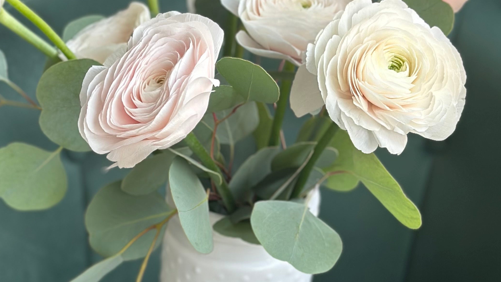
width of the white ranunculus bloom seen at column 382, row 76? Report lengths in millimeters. 87
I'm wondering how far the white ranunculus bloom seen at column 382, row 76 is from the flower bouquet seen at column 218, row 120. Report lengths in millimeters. 154
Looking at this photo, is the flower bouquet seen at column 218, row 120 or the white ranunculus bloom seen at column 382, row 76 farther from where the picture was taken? flower bouquet
